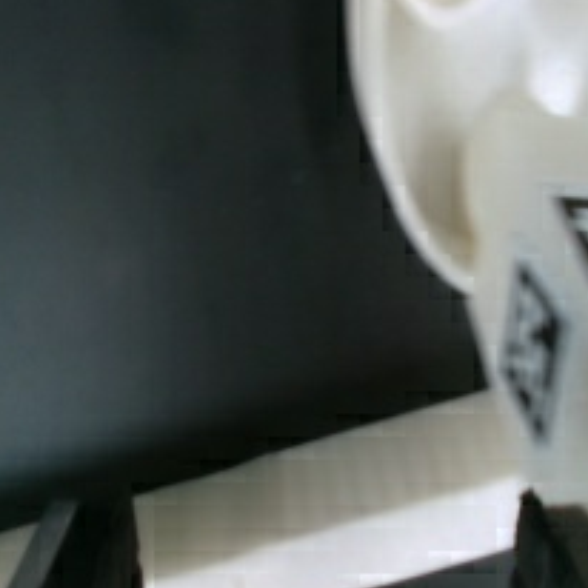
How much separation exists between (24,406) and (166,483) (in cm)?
5.8

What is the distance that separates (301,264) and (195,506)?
0.239 feet

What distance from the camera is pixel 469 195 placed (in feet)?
0.48

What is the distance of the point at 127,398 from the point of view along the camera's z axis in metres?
0.18

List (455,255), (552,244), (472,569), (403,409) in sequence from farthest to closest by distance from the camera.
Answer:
(472,569), (403,409), (455,255), (552,244)

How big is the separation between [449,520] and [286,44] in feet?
0.38

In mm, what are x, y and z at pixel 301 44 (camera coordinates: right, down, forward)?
(2, -47, 150)

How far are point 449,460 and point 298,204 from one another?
81 mm

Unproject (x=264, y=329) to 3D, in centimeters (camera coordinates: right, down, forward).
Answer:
(-1.2, 0.8, 17.8)

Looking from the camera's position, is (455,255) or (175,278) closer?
(455,255)

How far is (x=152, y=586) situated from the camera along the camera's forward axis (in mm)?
170

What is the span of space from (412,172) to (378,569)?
87mm

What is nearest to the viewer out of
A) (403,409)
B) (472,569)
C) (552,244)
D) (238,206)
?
(552,244)

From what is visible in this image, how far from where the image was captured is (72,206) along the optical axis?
0.526ft

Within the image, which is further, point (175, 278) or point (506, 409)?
point (175, 278)

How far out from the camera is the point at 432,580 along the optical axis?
22.1cm

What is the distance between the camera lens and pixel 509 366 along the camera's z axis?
0.410ft

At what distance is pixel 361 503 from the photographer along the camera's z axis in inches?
6.80

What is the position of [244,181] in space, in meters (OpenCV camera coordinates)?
(-0.018, -0.023, 0.161)

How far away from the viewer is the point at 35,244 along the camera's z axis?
0.535ft

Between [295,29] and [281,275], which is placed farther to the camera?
[281,275]

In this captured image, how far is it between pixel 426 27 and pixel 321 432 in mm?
100

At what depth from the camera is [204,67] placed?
5.92 inches
